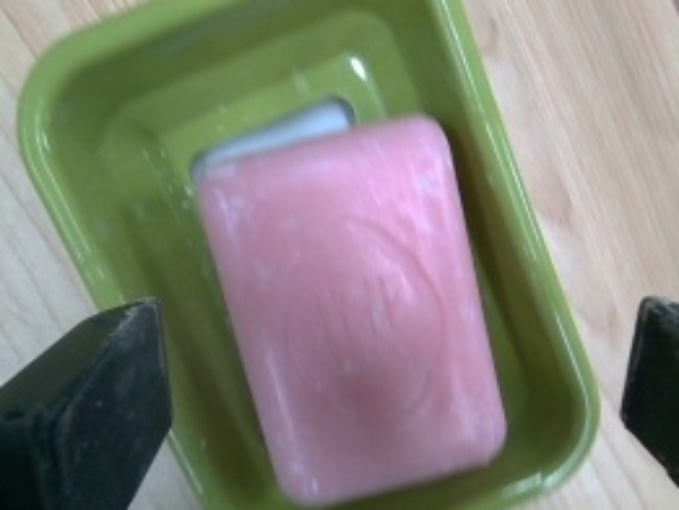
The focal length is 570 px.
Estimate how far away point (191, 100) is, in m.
0.13
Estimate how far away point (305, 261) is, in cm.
11.0
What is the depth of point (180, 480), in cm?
15.7
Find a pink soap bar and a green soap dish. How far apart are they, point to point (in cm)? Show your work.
Pink soap bar: at (331, 214), depth: about 10.9 cm
Green soap dish: at (188, 71), depth: about 12.4 cm
Gap in the image plane: about 4.7 cm
Depth gap = 12.4 - 10.9 = 1.5 cm
Total distance = sqrt(gap in the image plane^2 + depth gap^2) = sqrt(4.7^2 + 1.5^2) = 4.9 cm
